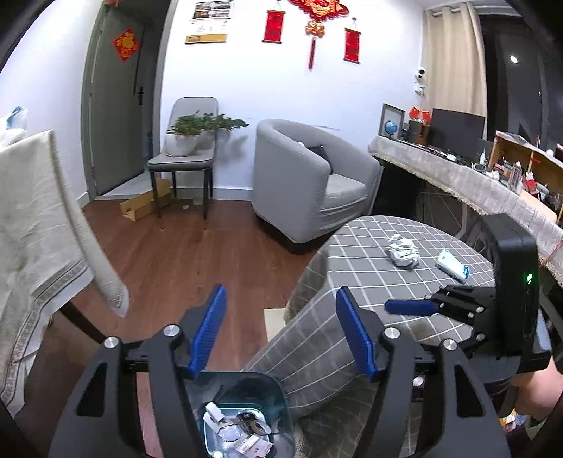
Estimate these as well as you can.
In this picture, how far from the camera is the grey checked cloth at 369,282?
27.6 centimetres
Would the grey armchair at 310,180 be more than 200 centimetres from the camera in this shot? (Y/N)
N
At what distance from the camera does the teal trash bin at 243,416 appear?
43.6 centimetres
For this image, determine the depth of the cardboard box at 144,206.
131.7 centimetres
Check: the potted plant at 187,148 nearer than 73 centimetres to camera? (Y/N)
N
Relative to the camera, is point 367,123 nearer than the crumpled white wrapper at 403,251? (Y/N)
N
